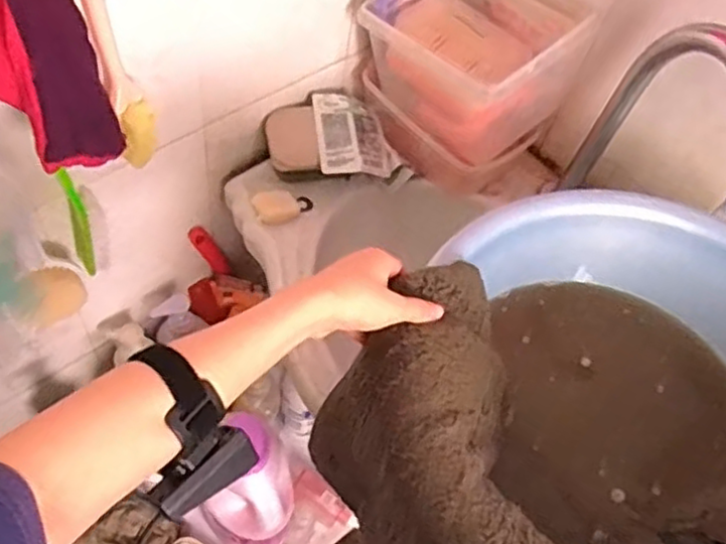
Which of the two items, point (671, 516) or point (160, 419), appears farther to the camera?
point (671, 516)

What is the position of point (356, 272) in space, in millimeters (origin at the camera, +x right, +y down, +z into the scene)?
(-5, 1, 494)

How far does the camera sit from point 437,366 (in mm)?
518

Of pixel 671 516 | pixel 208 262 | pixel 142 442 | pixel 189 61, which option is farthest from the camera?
pixel 208 262

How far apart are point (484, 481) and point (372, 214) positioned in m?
0.387

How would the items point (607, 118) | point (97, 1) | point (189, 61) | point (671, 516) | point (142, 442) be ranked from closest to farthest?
point (142, 442), point (97, 1), point (671, 516), point (189, 61), point (607, 118)

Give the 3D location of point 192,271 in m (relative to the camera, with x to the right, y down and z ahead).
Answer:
(-0.222, 0.000, 0.889)

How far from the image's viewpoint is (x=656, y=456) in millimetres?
621

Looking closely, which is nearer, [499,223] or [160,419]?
[160,419]

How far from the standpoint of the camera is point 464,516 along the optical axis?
46.0 centimetres

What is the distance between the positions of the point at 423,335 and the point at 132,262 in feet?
1.371

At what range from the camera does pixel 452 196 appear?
0.807 meters

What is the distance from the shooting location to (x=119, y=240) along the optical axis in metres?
0.752

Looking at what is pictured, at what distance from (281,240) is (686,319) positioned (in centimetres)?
40.8

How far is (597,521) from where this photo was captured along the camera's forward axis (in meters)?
0.573

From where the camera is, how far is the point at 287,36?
721 mm

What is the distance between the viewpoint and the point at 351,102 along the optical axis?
80.9 centimetres

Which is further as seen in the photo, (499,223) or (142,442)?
(499,223)

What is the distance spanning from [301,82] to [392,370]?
398 mm

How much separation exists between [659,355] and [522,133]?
27.6 cm

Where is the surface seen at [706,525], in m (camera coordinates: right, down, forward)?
(0.282, 0.211, 0.586)

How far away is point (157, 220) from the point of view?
77.8 cm

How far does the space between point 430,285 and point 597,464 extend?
22.2 centimetres
